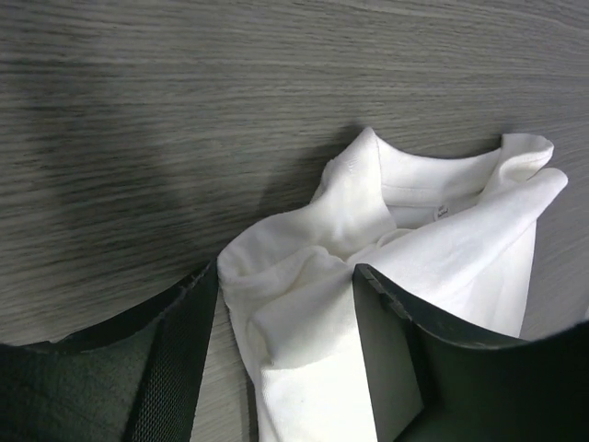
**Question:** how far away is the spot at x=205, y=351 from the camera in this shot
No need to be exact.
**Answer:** 13cm.

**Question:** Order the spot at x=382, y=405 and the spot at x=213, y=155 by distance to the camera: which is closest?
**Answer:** The spot at x=382, y=405.

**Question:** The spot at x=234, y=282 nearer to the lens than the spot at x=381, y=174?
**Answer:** Yes.

